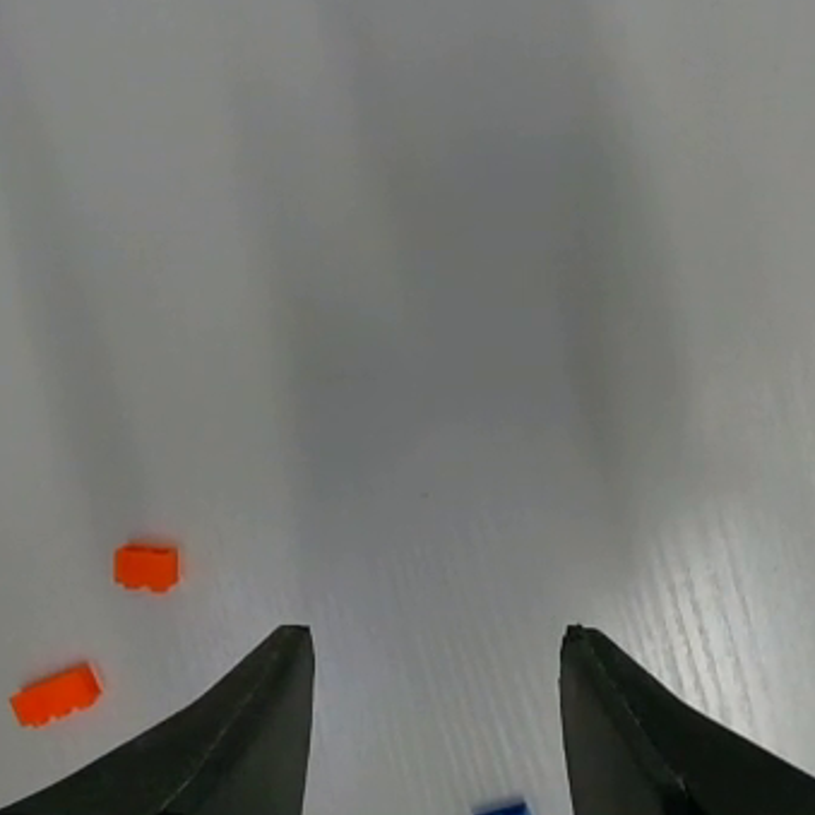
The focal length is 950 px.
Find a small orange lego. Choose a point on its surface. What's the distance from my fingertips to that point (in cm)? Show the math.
Where the fingertips would meet: pixel (434, 649), depth ≈ 14.9 cm
Small orange lego: pixel (63, 693), depth ≈ 27.4 cm
Forward = object depth - fingertip depth = 27.4 - 14.9 = 12.5 cm
Right of the fingertips ≈ -11.0 cm
Down from the fingertips ≈ 3.1 cm
Distance = √(forward² + right² + down²) = √(12.5² + (-11.0)² + 3.1²) = 16.9 cm
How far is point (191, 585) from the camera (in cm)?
26.8
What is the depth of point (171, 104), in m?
0.248
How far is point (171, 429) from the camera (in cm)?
26.1
